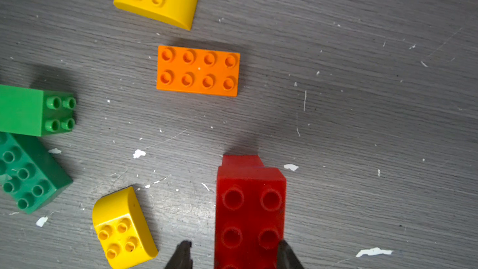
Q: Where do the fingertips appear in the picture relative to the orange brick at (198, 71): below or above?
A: below
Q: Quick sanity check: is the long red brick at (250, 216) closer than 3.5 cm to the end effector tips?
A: yep
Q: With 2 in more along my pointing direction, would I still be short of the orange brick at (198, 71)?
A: yep
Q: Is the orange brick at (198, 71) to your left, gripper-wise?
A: yep
